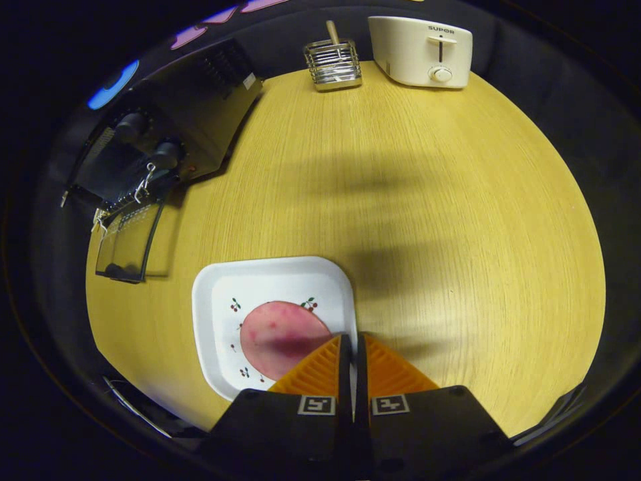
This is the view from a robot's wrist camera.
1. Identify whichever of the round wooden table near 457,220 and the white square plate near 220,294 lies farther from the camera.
the white square plate
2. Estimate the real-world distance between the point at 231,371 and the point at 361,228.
20.1cm
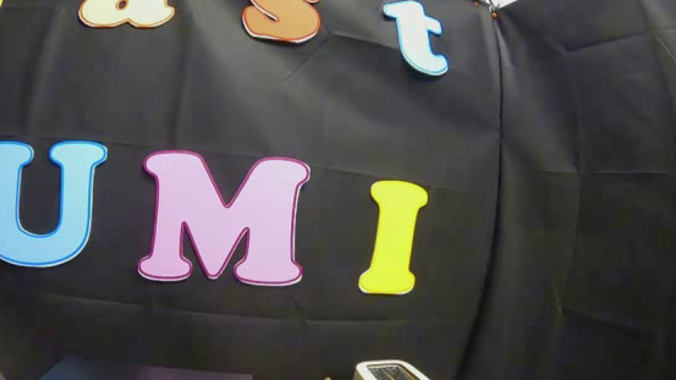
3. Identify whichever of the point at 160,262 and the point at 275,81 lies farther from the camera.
the point at 275,81
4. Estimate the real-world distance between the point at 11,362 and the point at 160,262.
47.5cm
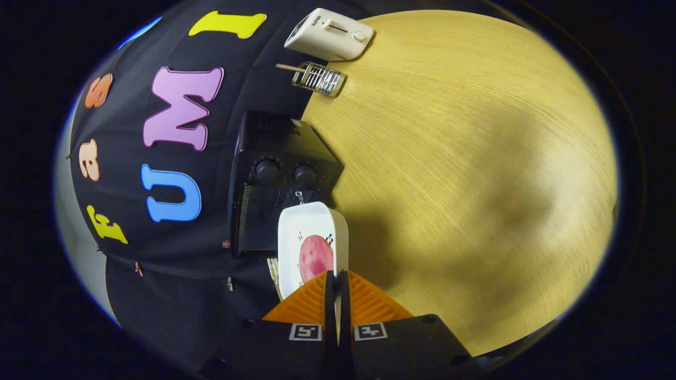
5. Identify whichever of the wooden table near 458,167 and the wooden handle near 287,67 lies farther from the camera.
the wooden handle
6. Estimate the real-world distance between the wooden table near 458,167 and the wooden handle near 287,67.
46.6cm
